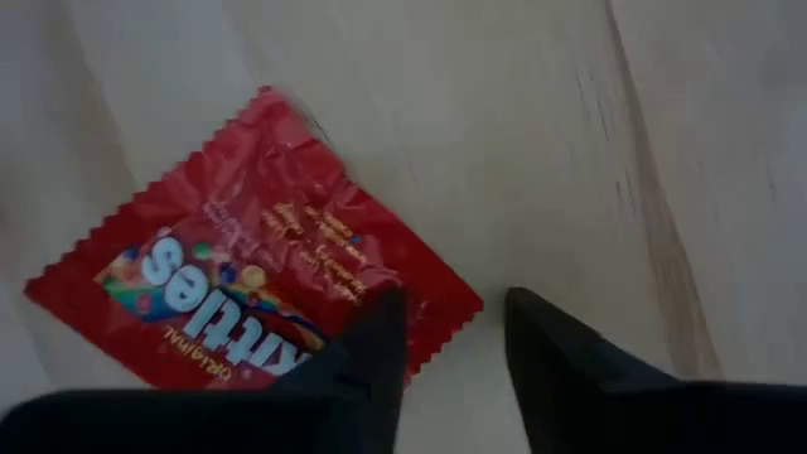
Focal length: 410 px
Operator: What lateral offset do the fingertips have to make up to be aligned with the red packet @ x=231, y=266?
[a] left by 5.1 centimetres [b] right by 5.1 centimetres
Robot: a
